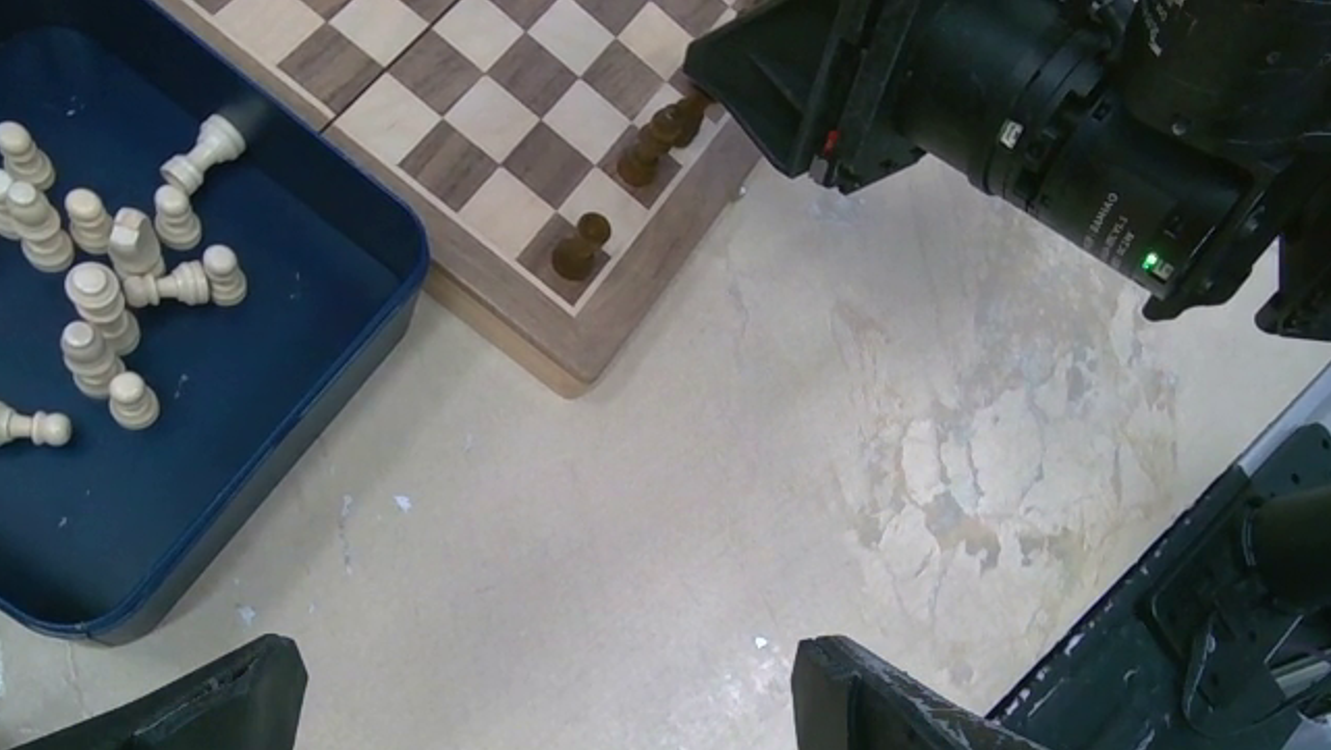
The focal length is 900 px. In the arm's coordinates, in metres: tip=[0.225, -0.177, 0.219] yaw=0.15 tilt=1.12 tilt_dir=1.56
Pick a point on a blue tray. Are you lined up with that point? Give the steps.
Blue tray: pixel (82, 528)
Going straight down, the gripper lands at: (407, 708)
Gap right in the picture ≈ -0.118 m
Gap up in the picture ≈ 0.058 m
Picture right, in the arm's axes = (cos(yaw), sin(yaw)) = (cos(0.15), sin(0.15)) = (0.989, 0.149)
Picture up, in the arm's axes = (-sin(yaw), cos(yaw)) = (-0.149, 0.989)
Move = gap right × picture right + gap up × picture up = -0.118 × (0.989, 0.149) + 0.058 × (-0.149, 0.989) = (-0.125, 0.040) m
New position = tip + move = (0.225, -0.177) + (-0.125, 0.040) = (0.100, -0.137) m
Length of the move = √((-0.125)² + 0.040²) = 0.131 m
Lined up (within 0.02 m)? 0.131 ≥ 0.02, so no
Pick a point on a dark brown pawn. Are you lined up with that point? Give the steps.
Dark brown pawn: pixel (576, 252)
Going straight down, the gripper lands at: (407, 708)
Gap right in the picture ≈ 0.050 m
Gap up in the picture ≈ 0.176 m
Picture right, in the arm's axes = (cos(yaw), sin(yaw)) = (cos(0.15), sin(0.15)) = (0.989, 0.149)
Picture up, in the arm's axes = (-sin(yaw), cos(yaw)) = (-0.149, 0.989)
Move = gap right × picture right + gap up × picture up = 0.050 × (0.989, 0.149) + 0.176 × (-0.149, 0.989) = (0.023, 0.182) m
New position = tip + move = (0.225, -0.177) + (0.023, 0.182) = (0.248, 0.005) m
Length of the move = √(0.023² + 0.182²) = 0.183 m
Lined up (within 0.02 m)? 0.183 ≥ 0.02, so no
